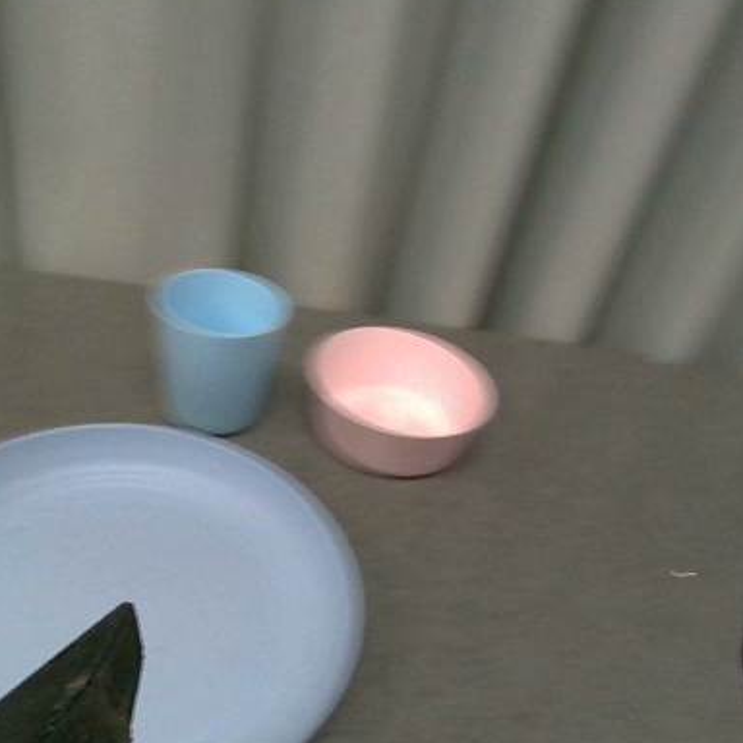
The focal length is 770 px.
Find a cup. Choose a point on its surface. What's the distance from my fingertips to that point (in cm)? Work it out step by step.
Where the fingertips would meet: pixel (425, 624), depth ≈ 10.0 cm
Cup: pixel (237, 310), depth ≈ 50.2 cm
Forward = object depth - fingertip depth = 50.2 - 10.0 = 40.2 cm
Right of the fingertips ≈ -9.1 cm
Down from the fingertips ≈ -11.4 cm
Total distance = √(forward² + right² + down²) = √(40.2² + (-9.1)² + (-11.4)²) = 42.8 cm
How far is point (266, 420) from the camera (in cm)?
53.8
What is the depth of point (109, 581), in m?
0.39
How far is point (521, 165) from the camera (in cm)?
59.8
